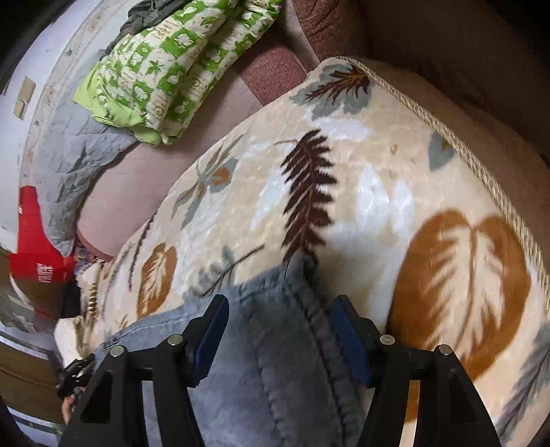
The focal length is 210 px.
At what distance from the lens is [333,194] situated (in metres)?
0.157

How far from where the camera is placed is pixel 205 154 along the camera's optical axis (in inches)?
12.69

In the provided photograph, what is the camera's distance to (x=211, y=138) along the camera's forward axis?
31.2 centimetres

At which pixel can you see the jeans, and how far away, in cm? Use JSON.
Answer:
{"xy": [275, 344], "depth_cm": 13.0}

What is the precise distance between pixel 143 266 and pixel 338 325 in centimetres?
33.2

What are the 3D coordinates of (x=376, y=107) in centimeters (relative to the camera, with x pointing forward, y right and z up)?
(16.4, 9.8, 13.5)

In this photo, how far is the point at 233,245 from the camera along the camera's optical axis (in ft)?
0.639

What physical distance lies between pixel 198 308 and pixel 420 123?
0.263 metres

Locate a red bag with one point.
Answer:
(34, 248)

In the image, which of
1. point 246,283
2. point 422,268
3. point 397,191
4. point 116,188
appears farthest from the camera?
point 116,188

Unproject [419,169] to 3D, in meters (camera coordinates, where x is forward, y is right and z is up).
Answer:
(0.124, 0.103, 0.053)

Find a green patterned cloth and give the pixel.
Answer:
(172, 69)

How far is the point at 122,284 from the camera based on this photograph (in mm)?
343

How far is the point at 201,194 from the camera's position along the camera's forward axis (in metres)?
0.271

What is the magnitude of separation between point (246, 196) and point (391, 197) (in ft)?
0.453

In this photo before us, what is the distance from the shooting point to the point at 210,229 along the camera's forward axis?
0.225 metres

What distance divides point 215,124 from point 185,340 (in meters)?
0.324

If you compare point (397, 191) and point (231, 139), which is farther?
point (231, 139)

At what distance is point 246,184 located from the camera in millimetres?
218

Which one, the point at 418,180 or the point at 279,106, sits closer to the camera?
the point at 418,180
